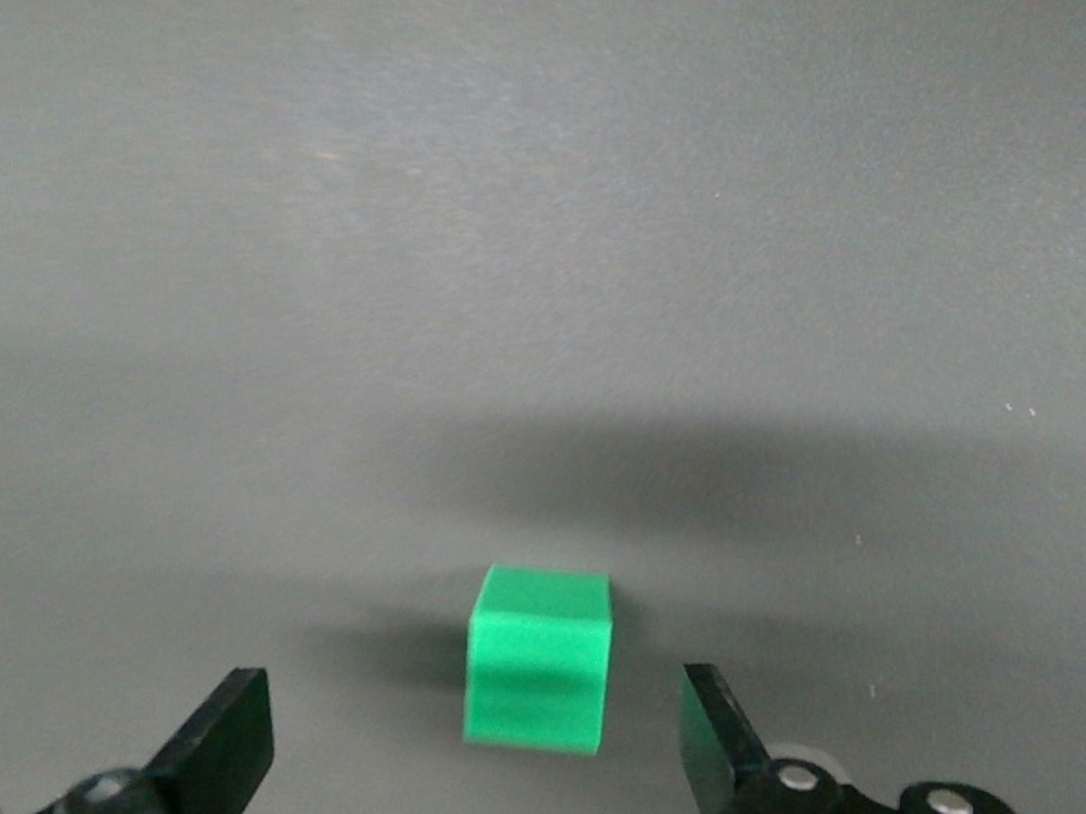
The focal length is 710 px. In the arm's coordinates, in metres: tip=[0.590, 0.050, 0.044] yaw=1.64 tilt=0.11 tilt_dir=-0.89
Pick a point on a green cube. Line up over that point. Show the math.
Green cube: at (543, 625)
Where the gripper would land: (485, 686)
Error right in the picture: about 0.015 m
Error up in the picture: about 0.017 m
Picture right, in the arm's axes = (cos(yaw), sin(yaw)) = (cos(1.64), sin(1.64)) = (-0.069, 0.998)
Picture up, in the arm's axes = (-sin(yaw), cos(yaw)) = (-0.998, -0.069)
Move = error right * picture right + error up * picture up = 0.015 * (-0.069, 0.998) + 0.017 * (-0.998, -0.069) = (-0.018, 0.014) m
New position = tip + move = (0.590, 0.050) + (-0.018, 0.014) = (0.572, 0.064) m
Length of the move = sqrt((-0.018)^2 + 0.014^2) = 0.023 m
Already lined up (within 0.02 m)? 0.023 >= 0.02, so no
